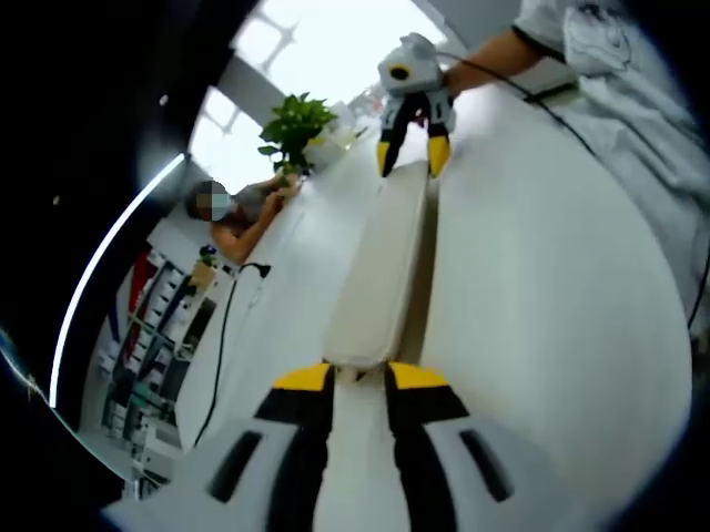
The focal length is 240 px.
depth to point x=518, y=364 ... 92 mm
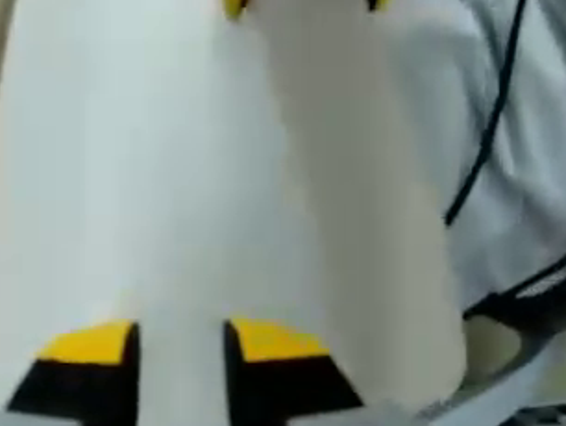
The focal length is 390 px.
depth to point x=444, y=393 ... 161 mm
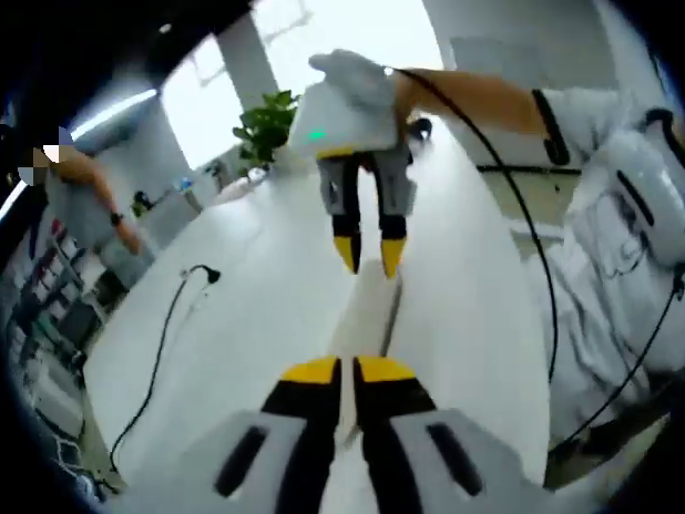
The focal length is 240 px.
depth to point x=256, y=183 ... 1027 mm
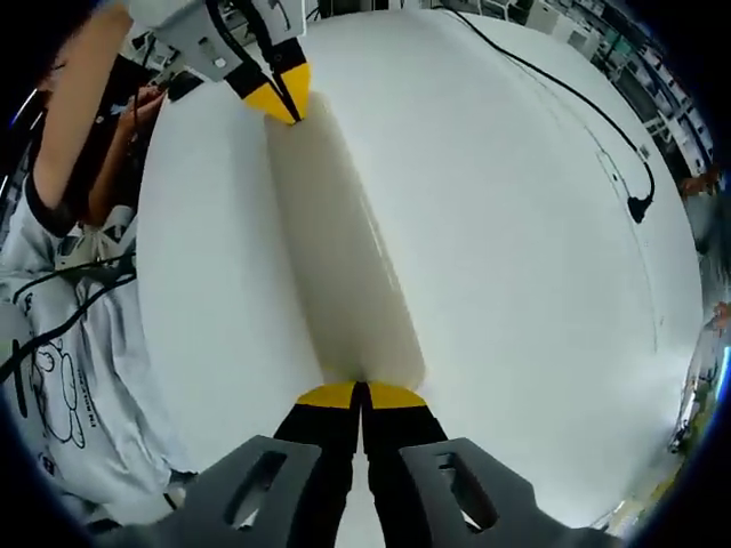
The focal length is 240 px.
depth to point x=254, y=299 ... 161 mm
